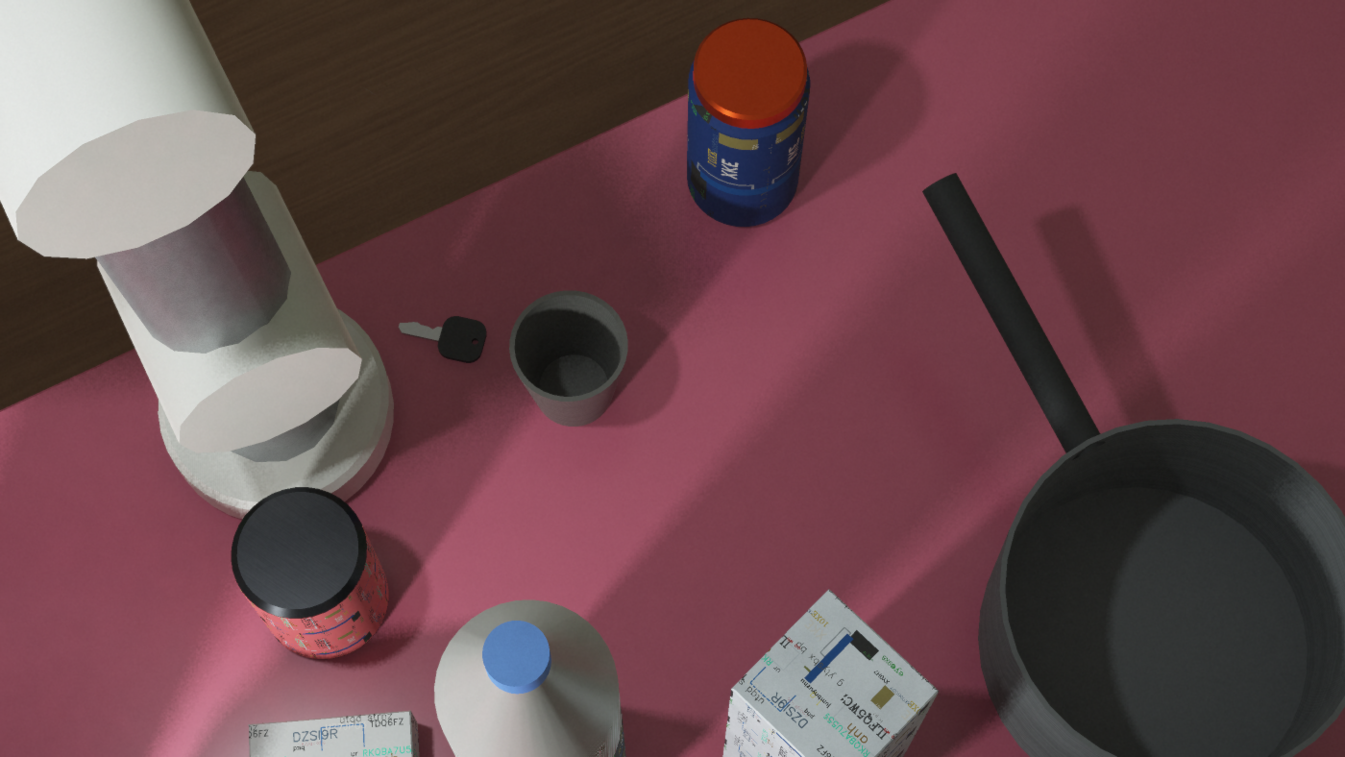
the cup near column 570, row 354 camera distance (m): 1.39
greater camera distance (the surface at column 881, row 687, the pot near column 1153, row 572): pot near column 1153, row 572
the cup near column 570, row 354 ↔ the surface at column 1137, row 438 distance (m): 0.34
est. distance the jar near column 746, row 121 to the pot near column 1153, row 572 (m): 0.36
